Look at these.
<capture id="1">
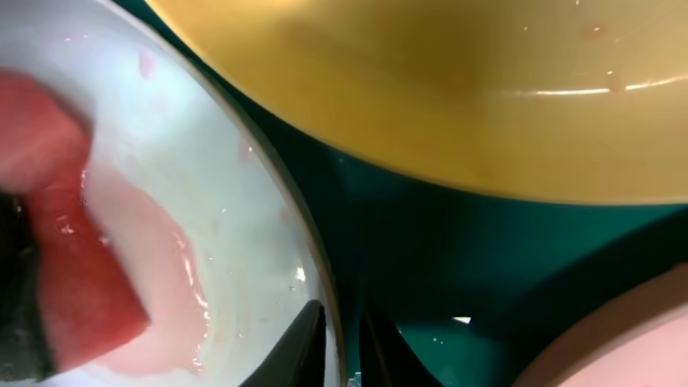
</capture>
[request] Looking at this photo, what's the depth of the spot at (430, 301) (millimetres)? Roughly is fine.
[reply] 93
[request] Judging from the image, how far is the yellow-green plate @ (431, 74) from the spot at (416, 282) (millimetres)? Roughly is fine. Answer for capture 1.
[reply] 53
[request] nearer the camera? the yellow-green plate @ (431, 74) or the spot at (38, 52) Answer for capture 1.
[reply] yellow-green plate @ (431, 74)
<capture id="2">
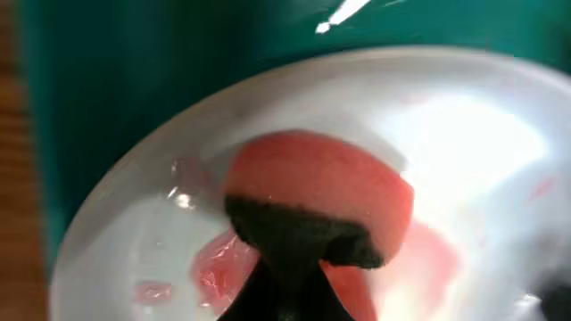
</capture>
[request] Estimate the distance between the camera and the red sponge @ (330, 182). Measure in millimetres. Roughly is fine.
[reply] 87
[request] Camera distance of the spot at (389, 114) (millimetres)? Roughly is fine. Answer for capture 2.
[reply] 83
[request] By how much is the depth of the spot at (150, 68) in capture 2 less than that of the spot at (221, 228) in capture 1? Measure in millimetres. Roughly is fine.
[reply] 20
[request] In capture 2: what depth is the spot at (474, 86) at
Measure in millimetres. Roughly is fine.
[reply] 80
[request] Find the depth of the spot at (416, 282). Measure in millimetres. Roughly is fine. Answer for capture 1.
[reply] 93
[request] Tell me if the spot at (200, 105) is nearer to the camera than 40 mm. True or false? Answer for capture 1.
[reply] false
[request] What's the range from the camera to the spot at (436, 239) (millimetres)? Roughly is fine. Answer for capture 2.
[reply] 104
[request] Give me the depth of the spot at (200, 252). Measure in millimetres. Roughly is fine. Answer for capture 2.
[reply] 101
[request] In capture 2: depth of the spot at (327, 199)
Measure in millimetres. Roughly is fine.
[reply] 87
